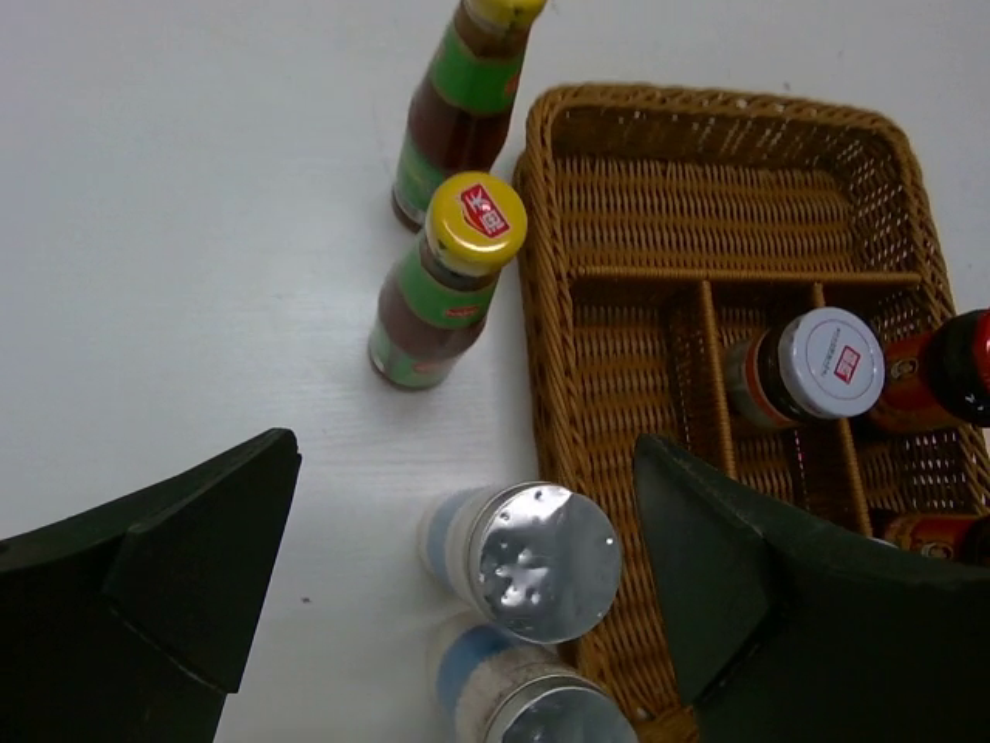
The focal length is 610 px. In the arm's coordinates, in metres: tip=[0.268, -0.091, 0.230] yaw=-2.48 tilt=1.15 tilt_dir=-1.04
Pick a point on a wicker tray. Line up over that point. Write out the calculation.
Wicker tray: at (699, 217)
Spot straight below the gripper: (374, 493)
Offset right in the image ≈ 0.224 m
Offset up in the image ≈ 0.200 m
Image right, in the arm's axes = (cos(yaw), sin(yaw)) = (cos(-2.48), sin(-2.48)) = (-0.789, -0.614)
Image up, in the arm's axes = (-sin(yaw), cos(yaw)) = (0.614, -0.789)
Move = offset right * image right + offset up * image up = 0.224 * (-0.789, -0.614) + 0.200 * (0.614, -0.789) = (-0.054, -0.295) m
Target = tip + move = (0.268, -0.091) + (-0.054, -0.295) = (0.214, -0.386) m
Length of the move = sqrt((-0.054)^2 + (-0.295)^2) = 0.300 m
Lined up to begin with (within 0.02 m)? 0.300 >= 0.02, so no
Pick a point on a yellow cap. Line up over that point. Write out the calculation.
Yellow cap: at (475, 217)
Spot straight below the gripper: (374, 493)
Offset right in the image ≈ 0.011 m
Offset up in the image ≈ 0.079 m
Image right, in the arm's axes = (cos(yaw), sin(yaw)) = (cos(-2.48), sin(-2.48)) = (-0.789, -0.614)
Image up, in the arm's axes = (-sin(yaw), cos(yaw)) = (0.614, -0.789)
Move = offset right * image right + offset up * image up = 0.011 * (-0.789, -0.614) + 0.079 * (0.614, -0.789) = (0.040, -0.069) m
Target = tip + move = (0.268, -0.091) + (0.040, -0.069) = (0.308, -0.160) m
Length of the move = sqrt(0.040^2 + (-0.069)^2) = 0.080 m
Lined up to begin with (within 0.02 m)? 0.080 >= 0.02, so no
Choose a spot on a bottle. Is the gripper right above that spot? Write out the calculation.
Bottle: at (466, 93)
Spot straight below the gripper: (374, 493)
Offset right in the image ≈ 0.019 m
Offset up in the image ≈ 0.168 m
Image right, in the arm's axes = (cos(yaw), sin(yaw)) = (cos(-2.48), sin(-2.48)) = (-0.789, -0.614)
Image up, in the arm's axes = (-sin(yaw), cos(yaw)) = (0.614, -0.789)
Move = offset right * image right + offset up * image up = 0.019 * (-0.789, -0.614) + 0.168 * (0.614, -0.789) = (0.088, -0.144) m
Target = tip + move = (0.268, -0.091) + (0.088, -0.144) = (0.356, -0.235) m
Length of the move = sqrt(0.088^2 + (-0.144)^2) = 0.169 m
Lined up (within 0.02 m)? 0.169 >= 0.02, so no
